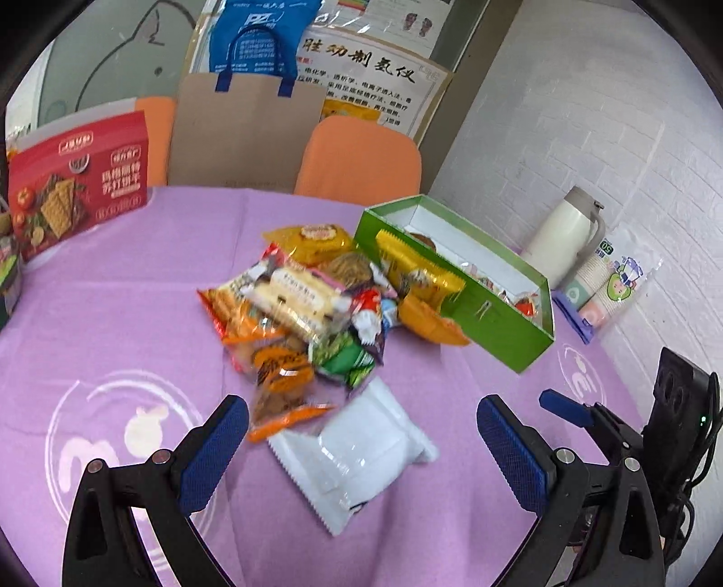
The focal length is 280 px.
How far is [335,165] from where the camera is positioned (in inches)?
25.57

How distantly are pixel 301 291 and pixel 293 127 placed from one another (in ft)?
2.218

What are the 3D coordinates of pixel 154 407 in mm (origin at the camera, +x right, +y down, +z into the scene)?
(-149, 65, 151)

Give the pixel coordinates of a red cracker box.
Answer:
(77, 181)

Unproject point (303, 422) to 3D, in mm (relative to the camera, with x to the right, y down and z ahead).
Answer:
(-43, 76, 189)

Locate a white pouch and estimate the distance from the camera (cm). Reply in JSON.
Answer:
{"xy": [362, 456], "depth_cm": 16.6}

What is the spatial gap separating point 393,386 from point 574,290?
52.8 centimetres

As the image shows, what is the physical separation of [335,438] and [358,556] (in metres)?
0.086

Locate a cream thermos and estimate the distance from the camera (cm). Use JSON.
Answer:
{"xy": [565, 230], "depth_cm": 48.6}

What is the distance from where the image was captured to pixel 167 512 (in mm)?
41

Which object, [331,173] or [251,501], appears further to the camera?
[331,173]

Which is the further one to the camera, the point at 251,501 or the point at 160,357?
the point at 160,357

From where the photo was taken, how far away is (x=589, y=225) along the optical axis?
0.451 m

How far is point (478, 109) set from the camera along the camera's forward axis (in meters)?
0.807

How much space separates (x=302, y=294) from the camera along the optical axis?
0.685 ft

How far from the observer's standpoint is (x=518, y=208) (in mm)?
719

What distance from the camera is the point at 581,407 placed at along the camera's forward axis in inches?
6.89

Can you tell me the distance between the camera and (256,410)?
0.165 metres

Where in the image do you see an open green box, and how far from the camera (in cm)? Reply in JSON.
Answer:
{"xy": [493, 312], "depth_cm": 29.2}

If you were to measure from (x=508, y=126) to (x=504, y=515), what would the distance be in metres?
1.054

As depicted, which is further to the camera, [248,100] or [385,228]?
[248,100]
